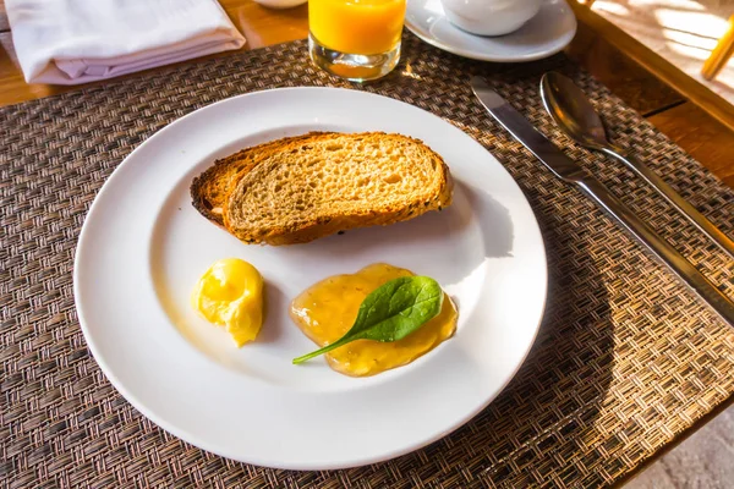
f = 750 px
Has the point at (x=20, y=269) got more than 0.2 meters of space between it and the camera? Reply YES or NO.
YES.
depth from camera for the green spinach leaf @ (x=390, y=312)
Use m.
~0.391 meters.
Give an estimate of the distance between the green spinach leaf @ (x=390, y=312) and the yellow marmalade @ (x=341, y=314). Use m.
~0.030 meters.
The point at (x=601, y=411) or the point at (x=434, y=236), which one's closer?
The point at (x=601, y=411).
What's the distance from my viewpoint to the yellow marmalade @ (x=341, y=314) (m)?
~0.406 meters.
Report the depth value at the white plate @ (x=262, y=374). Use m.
~0.387 meters.
